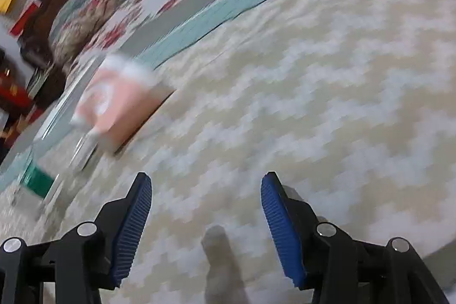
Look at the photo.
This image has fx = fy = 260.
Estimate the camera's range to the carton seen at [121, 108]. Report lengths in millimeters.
220 mm, roughly.

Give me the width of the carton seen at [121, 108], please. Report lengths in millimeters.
Maybe 80 mm.

